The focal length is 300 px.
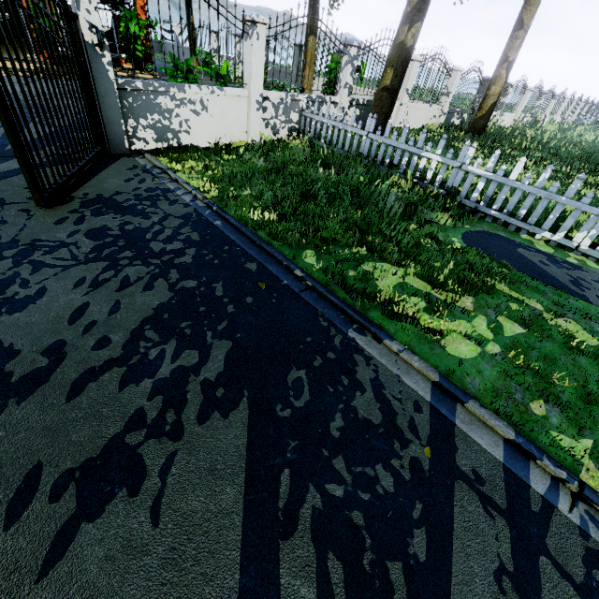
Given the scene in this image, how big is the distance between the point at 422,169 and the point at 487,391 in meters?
5.42

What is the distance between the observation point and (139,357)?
95.7 inches

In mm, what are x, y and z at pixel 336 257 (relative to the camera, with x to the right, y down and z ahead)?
(507, -571, 4105)

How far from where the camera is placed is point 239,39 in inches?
826

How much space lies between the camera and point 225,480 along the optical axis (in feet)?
6.02

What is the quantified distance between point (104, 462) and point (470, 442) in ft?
8.32

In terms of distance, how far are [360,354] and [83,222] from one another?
385cm

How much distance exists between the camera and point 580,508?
2.03 meters

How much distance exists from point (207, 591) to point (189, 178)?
5.79 m

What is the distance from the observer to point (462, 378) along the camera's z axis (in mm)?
2758

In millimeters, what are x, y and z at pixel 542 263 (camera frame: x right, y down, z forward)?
(3827, -568, 4719)

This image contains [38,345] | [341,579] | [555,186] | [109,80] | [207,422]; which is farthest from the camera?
[109,80]

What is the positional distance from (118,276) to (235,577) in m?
2.82

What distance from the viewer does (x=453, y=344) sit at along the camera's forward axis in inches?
121

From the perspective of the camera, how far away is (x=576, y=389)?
108 inches

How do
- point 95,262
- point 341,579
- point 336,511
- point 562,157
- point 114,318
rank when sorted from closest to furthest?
1. point 341,579
2. point 336,511
3. point 114,318
4. point 95,262
5. point 562,157

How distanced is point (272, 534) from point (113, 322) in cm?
212

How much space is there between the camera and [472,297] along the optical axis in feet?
12.3

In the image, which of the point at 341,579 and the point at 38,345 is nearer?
the point at 341,579

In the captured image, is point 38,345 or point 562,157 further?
point 562,157

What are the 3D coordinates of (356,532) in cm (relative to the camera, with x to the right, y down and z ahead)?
(33, 134, 173)

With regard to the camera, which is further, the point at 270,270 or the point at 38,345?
the point at 270,270

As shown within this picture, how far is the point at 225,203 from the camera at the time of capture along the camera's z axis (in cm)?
498
